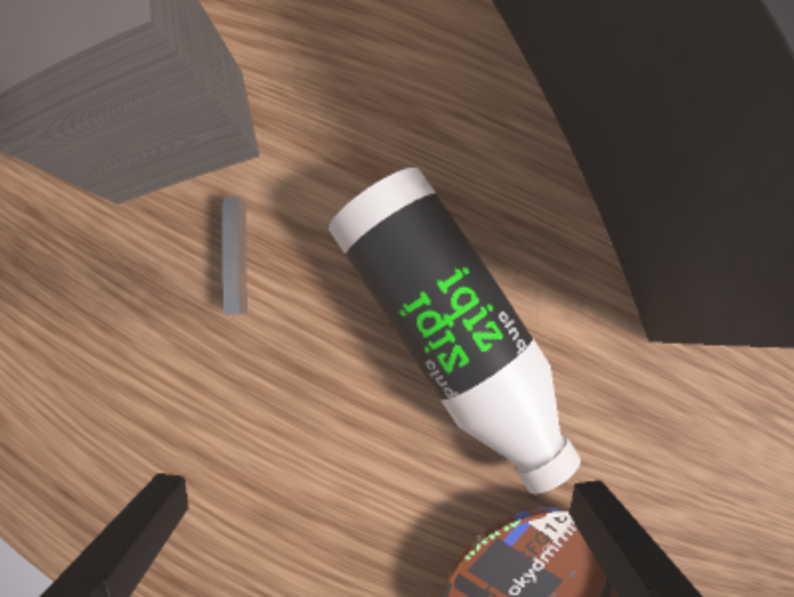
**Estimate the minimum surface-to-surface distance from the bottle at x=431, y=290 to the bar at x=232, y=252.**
2.0 inches

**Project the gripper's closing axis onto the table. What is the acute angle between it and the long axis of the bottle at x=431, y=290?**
56°

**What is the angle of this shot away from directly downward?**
3°

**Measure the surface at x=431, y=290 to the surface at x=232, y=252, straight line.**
4.2 inches

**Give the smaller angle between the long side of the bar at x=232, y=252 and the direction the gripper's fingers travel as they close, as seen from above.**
87°

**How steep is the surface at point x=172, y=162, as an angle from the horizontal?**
90°

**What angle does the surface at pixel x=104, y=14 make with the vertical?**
90°

